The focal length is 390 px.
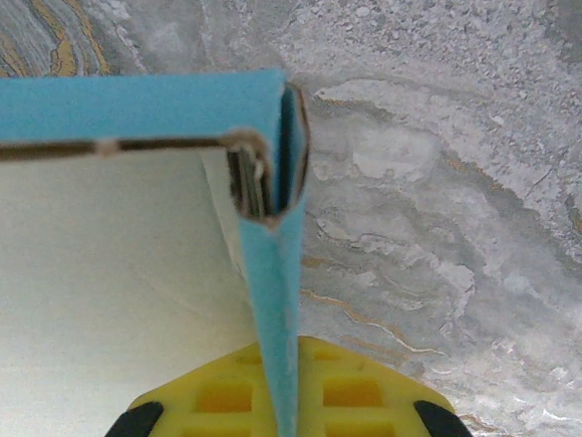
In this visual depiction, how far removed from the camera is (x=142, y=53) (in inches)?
3.99

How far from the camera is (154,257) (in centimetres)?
11.0

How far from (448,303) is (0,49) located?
0.477ft

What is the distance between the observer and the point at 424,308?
0.402ft

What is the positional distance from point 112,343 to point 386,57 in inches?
4.48

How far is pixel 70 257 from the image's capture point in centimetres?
10.7

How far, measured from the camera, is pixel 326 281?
11.9 cm

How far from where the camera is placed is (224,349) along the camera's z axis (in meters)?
0.122

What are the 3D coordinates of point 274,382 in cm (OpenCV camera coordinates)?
(-0.3, 2.9, 7.1)

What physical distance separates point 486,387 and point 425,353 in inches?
0.98

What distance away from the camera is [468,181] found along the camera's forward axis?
0.374ft

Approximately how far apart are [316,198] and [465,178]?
4.4 centimetres

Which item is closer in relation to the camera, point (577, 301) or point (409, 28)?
point (409, 28)

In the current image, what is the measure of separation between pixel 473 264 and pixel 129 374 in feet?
0.365

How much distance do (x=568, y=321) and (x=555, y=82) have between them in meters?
0.074

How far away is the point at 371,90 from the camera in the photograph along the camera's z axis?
107mm

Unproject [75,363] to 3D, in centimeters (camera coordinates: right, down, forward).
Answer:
(-6.6, 4.4, 11.8)

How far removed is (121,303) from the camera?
0.113m

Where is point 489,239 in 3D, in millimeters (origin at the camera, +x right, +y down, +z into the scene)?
(60, 6, 119)
